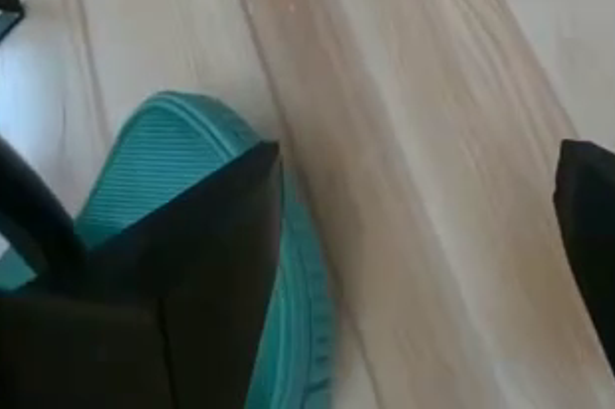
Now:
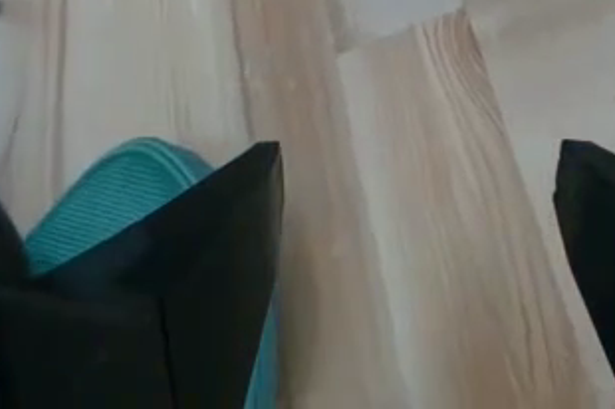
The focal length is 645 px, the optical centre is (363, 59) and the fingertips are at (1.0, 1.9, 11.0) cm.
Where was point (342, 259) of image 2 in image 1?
[372, 168]
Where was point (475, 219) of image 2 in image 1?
[491, 100]
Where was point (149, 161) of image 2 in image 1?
[170, 115]
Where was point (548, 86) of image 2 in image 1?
out of view
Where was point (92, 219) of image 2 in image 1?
[132, 185]
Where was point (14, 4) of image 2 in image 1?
[38, 1]
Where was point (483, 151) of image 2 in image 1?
[486, 28]
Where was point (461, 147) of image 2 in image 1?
[464, 29]
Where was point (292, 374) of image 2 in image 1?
[345, 283]
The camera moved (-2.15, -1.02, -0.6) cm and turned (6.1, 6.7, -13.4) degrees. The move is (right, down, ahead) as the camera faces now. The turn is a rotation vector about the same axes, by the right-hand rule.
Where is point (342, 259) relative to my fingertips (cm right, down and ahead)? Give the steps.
Same point in image 1: (372, 168)
Lens distortion: small
Corrected for the turn = (372, 168) rotated by (-6.1, -6.7, 13.4) degrees = (262, 231)
Parallax in x = 262 - 342 = -80 px
Pixels from centre = 262 - 363 = -101 px
Depth = (focal length × move right - pixels from centre × move ahead) / parallax = (645 × (-2.15) - (-101) × (-0.6)) / (-80) = (-1386.75 - 60.6) / (-80) = -1447.35 / (-80) = 18.1 cm
Right of the camera = (x - centre x) × depth / focal length = (342 - 363) × 18.1 / 645 = -0.6 cm
Down from the camera = (y - centre y) × depth / focal length = (259 - 59) × 18.1 / 645 = 5.6 cm
Offset = (right, down, depth) - fingertips = (-0.6, 5.6, 18.1) - (1.0, 1.9, 11.0) = (-1.6, 3.7, 7.1) cm
Would closing now pinch that exact spot? no
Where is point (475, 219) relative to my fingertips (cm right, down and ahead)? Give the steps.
Same point in image 1: (491, 100)
Lens distortion: small
Corrected for the turn = (491, 100) rotated by (-6.1, -6.7, 13.4) degrees = (395, 188)
Parallax in x = 395 - 475 = -80 px
Pixels from centre = 395 - 363 = 32 px
Depth = (focal length × move right - pixels from centre × move ahead) / parallax = (645 × (-2.15) - 32 × (-0.6)) / (-80) = (-1386.75 - (-19.2)) / (-80) = -1367.55 / (-80) = 17.1 cm
Right of the camera = (x - centre x) × depth / focal length = (475 - 363) × 17.1 / 645 = 3.0 cm
Down from the camera = (y - centre y) × depth / focal length = (219 - 59) × 17.1 / 645 = 4.2 cm
Offset = (right, down, depth) - fingertips = (3.0, 4.2, 17.1) - (1.0, 1.9, 11.0) = (2.0, 2.3, 6.1) cm
Would closing now pinch that exact spot? no
